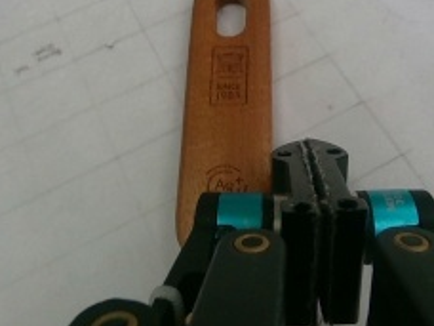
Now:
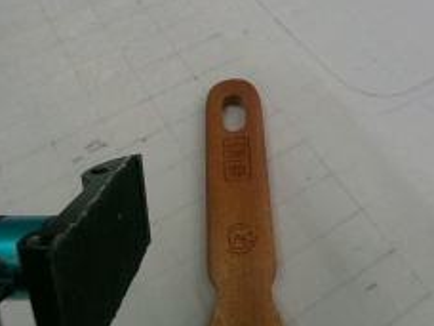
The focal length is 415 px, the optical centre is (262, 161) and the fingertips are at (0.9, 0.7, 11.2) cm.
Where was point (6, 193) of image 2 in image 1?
out of view
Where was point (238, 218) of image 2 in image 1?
[224, 157]
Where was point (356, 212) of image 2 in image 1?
[394, 158]
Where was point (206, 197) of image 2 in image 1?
[183, 126]
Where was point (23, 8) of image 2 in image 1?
out of view
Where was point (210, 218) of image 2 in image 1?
[185, 155]
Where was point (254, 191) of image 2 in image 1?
[249, 121]
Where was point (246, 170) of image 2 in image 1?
[241, 91]
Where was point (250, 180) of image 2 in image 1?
[245, 105]
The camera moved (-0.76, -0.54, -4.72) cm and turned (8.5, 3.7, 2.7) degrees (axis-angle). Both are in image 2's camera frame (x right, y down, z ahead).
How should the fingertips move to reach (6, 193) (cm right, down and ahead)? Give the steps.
Same point in image 1: out of view, so can't triangulate
Estimated depth ~ 16.9 cm
Right of the camera = (x - centre x) * depth / focal length = (6 - 262) * 16.9 / 415 = -10.4 cm
Down from the camera = (y - centre y) * depth / focal length = (193 - 161) * 16.9 / 415 = 1.3 cm
Offset = (right, down, depth) - fingertips = (-10.4, 1.3, 16.9) - (0.9, 0.7, 11.2) = (-11.3, 0.6, 5.7) cm
Would closing now pinch that exact spot? no
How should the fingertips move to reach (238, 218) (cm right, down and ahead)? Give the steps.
Same point in image 1: (224, 157)
Lens distortion: small
Without the rotation = (224, 157) rotated by (-8.5, -3.7, -2.7) degrees = (198, 222)
Disparity in x = 198 - 238 = -40 px
Pixels from centre = 198 - 262 = -64 px
Depth = (focal length * move right - pixels from centre * move ahead) / disparity = (415 * (-0.76) - (-64) * (-4.72)) / (-40) = (-315.4 - 302.08) / (-40) = -617.48 / (-40) = 15.4 cm
Right of the camera = (x - centre x) * depth / focal length = (238 - 262) * 15.4 / 415 = -0.9 cm
Down from the camera = (y - centre y) * depth / focal length = (218 - 161) * 15.4 / 415 = 2.1 cm
Offset = (right, down, depth) - fingertips = (-0.9, 2.1, 15.4) - (0.9, 0.7, 11.2) = (-1.8, 1.4, 4.2) cm
Would closing now pinch that exact spot? no
